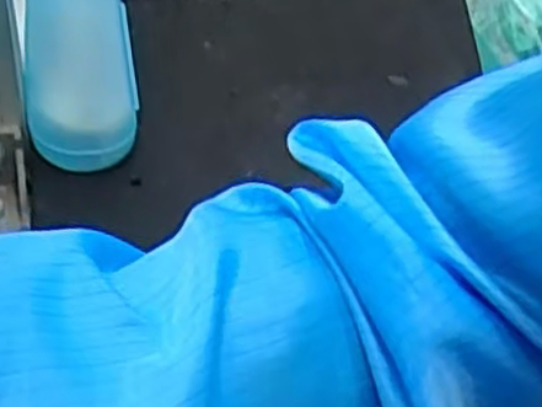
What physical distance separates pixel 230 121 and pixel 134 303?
0.791 feet

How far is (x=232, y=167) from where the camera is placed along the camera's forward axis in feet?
1.562

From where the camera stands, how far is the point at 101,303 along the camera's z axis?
256 mm

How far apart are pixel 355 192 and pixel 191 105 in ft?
0.722

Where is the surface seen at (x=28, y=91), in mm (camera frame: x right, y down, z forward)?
(-122, -57, 443)

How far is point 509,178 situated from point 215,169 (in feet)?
0.741

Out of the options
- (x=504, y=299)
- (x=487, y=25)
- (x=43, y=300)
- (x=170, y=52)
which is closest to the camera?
(x=43, y=300)

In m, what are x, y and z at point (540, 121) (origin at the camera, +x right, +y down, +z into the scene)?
(0.078, -0.024, 0.273)

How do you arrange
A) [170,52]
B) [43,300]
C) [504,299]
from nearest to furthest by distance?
[43,300] < [504,299] < [170,52]

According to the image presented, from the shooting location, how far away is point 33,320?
23.7cm

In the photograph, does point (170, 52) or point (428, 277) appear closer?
point (428, 277)

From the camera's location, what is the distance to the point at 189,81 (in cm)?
50.7

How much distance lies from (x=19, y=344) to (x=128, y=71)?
0.850ft

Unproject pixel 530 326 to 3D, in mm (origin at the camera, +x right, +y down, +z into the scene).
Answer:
(75, 36, 272)

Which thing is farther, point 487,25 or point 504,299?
point 487,25

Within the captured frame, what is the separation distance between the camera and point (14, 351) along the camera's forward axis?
226mm

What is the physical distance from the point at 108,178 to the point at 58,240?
16.8 cm

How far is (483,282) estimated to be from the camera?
10.88 inches

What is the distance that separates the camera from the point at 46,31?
0.469m

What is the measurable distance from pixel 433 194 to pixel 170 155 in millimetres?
200

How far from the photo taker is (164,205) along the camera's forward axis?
0.457 meters

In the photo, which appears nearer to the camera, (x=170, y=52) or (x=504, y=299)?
(x=504, y=299)

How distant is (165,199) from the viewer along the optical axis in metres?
0.457
